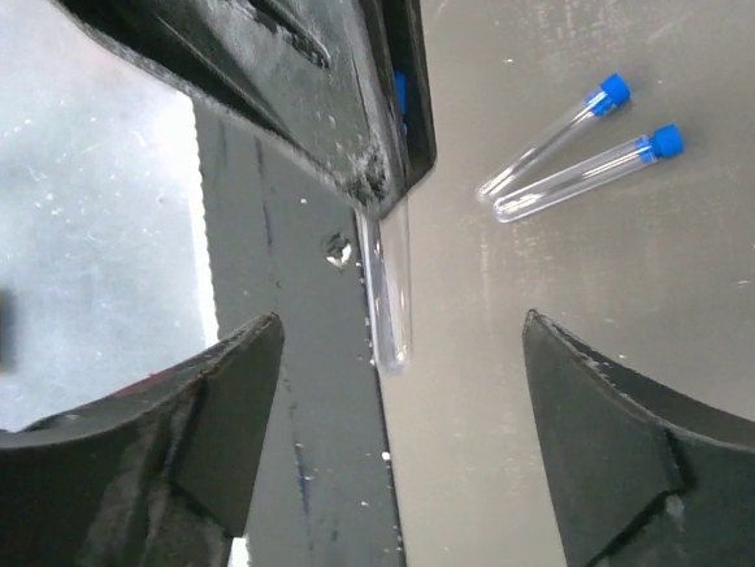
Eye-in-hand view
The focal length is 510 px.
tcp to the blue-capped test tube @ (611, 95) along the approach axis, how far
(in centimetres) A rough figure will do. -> Close to 12 centimetres.
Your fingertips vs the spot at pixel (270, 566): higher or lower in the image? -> The fingertips are higher in the image.
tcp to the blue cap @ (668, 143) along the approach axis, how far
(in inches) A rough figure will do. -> Still 4 inches.
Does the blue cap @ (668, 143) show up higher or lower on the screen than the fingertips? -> The blue cap @ (668, 143) is higher in the picture.
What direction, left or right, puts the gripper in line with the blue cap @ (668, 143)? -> I'm going with right.
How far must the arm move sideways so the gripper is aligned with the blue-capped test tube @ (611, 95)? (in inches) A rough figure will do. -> About 4 inches to the right, I think.
